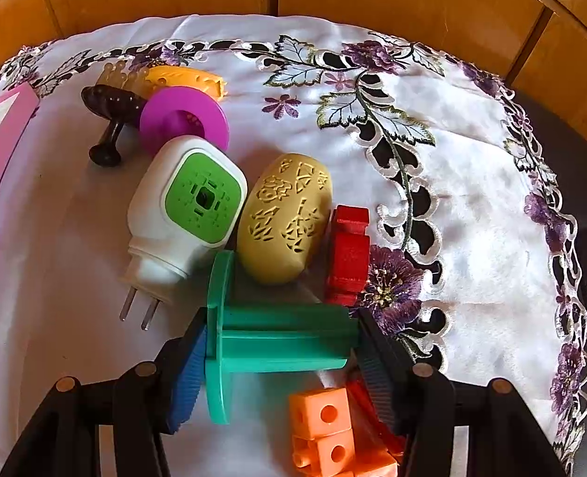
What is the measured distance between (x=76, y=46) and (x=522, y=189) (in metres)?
0.539

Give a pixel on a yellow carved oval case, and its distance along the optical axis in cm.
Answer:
(284, 218), 13.4 cm

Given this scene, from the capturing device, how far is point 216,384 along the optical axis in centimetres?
9.0

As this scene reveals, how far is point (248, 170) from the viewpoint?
0.572 feet

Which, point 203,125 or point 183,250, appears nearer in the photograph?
point 183,250

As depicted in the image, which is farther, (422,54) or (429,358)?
(422,54)

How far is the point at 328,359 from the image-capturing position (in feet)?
0.339

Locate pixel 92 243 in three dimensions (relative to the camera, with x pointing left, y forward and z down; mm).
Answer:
(120, 142, 3)

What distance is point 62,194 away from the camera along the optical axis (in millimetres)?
151

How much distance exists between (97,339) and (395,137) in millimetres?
236

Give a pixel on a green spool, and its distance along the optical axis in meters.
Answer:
[270,338], 0.100 meters

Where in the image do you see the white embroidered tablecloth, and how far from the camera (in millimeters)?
(452, 200), 179 millimeters

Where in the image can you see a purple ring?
(184, 120)

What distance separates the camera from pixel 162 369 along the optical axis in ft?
0.230

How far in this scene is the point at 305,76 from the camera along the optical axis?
21.6cm

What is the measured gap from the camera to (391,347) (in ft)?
0.285

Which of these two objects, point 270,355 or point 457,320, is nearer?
point 270,355

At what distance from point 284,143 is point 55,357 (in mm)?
198

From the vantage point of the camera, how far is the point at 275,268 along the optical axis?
130mm

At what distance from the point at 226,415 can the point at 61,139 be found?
0.237 m

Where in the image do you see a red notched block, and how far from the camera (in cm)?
(347,253), 12.5 cm

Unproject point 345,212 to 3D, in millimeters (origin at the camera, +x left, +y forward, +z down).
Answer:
(-24, 133, -12)
